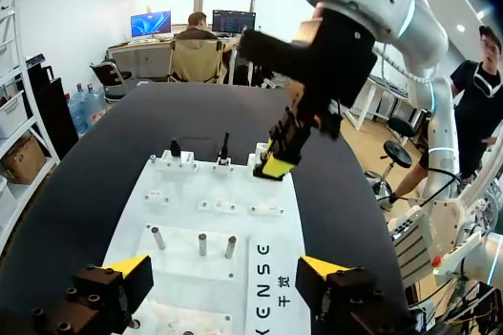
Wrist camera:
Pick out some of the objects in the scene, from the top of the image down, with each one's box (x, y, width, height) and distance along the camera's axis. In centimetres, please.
- computer monitor: [131, 10, 41, 27], 207.3 cm
- computer monitor: [212, 10, 44, 23], 201.6 cm
- beige office chair: [169, 39, 57, 44], 156.3 cm
- plastic water bottle: [85, 83, 21, 44], 159.4 cm
- plastic water bottle: [65, 94, 23, 42], 142.9 cm

